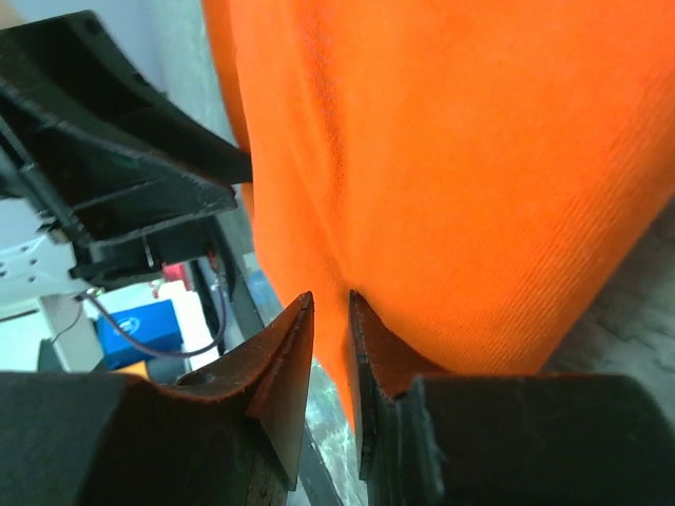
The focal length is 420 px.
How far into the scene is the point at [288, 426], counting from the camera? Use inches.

Roughly 3.3 in from the viewpoint.

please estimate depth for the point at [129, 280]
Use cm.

Roughly 47.1 cm from the viewpoint.

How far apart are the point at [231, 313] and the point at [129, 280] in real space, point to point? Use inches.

Roughly 5.0 in in a straight line.

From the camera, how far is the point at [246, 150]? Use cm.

About 22.8 cm from the camera.

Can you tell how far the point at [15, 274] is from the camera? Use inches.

Somewhere near 16.8 in.

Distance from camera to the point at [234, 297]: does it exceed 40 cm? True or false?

true

